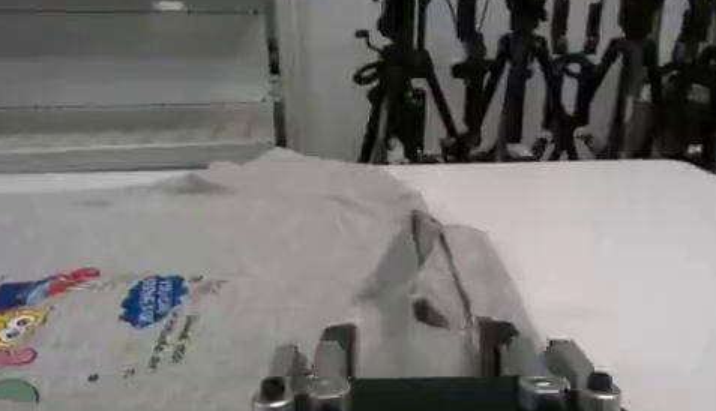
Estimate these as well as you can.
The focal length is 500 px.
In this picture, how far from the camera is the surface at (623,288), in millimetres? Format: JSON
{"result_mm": 289}
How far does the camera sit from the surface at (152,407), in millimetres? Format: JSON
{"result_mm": 216}
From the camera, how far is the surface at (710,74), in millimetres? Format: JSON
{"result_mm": 1078}
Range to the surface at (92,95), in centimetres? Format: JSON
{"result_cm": 123.5}
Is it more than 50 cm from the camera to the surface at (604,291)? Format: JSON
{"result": false}
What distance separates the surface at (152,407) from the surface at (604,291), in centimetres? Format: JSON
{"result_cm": 24.9}
